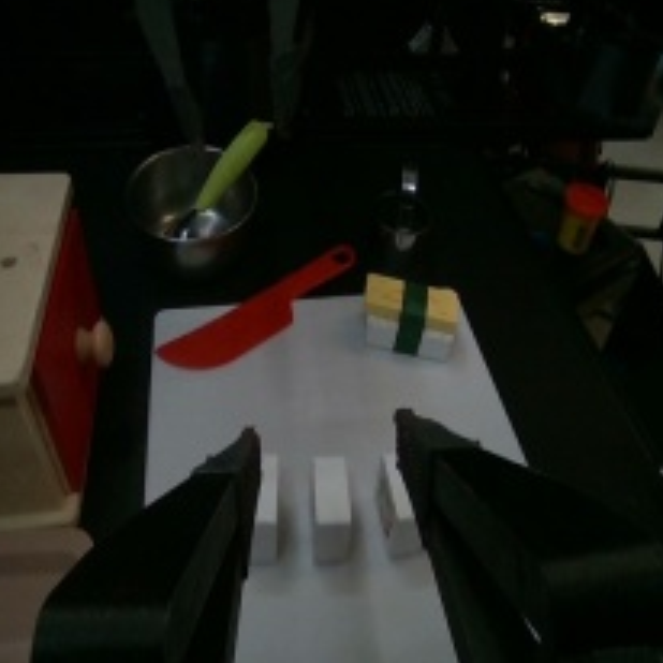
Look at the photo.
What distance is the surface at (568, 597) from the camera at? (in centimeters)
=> ~7.1cm.
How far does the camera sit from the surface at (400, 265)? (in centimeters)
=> ~49.6cm.
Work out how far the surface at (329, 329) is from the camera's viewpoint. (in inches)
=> ~17.2in.
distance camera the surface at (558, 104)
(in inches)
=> ~29.3in.
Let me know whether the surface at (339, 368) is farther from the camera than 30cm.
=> Yes.
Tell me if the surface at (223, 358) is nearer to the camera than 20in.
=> Yes.
